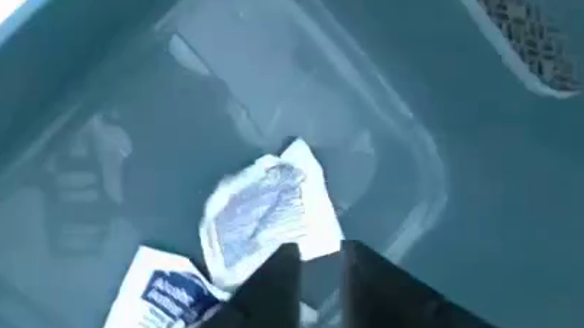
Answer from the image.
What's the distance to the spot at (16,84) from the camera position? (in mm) Maybe 101 mm.
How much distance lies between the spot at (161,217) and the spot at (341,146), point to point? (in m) Around 0.061 m.
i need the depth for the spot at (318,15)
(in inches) Its depth is about 5.7 in.
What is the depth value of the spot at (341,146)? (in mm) 152 mm from the camera.
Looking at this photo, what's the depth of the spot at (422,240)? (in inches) I'd say 6.3 in.
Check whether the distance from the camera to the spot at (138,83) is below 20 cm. yep
